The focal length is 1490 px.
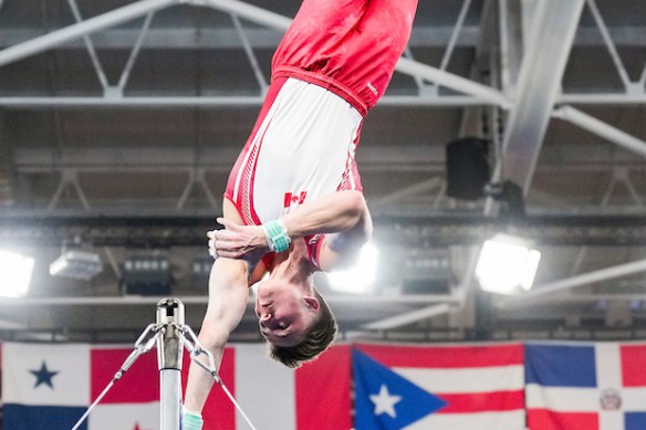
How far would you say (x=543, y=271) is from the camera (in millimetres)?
18949

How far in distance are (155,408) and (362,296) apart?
2.58 m

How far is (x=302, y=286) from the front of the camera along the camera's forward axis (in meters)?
3.99

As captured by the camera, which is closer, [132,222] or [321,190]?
[321,190]

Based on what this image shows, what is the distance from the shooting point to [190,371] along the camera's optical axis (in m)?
3.94

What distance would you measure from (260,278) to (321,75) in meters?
0.68

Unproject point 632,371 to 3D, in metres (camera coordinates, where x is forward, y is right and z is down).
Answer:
(14.17, 2.89, 1.47)

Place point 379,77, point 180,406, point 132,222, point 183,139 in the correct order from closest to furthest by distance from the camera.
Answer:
point 180,406 → point 379,77 → point 132,222 → point 183,139

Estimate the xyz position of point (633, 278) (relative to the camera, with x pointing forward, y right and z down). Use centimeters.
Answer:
(2001, 412, 83)

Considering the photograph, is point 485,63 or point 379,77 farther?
point 485,63

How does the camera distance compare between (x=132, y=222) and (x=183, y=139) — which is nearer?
(x=132, y=222)

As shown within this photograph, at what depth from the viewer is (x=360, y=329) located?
16623 mm

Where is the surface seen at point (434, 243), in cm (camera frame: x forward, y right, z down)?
(1304, 97, 25)

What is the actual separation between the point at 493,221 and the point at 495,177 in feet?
1.30

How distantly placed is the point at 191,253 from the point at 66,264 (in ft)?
12.6

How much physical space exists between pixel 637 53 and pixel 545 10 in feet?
13.4

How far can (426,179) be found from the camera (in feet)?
54.0

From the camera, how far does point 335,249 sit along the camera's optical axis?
13.3 feet

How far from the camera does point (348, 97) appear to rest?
4.44m

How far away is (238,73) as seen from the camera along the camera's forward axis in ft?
47.6

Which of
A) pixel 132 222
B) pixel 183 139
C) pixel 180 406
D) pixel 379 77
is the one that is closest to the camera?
pixel 180 406

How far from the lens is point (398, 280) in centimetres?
1391

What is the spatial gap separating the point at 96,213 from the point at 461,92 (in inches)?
136
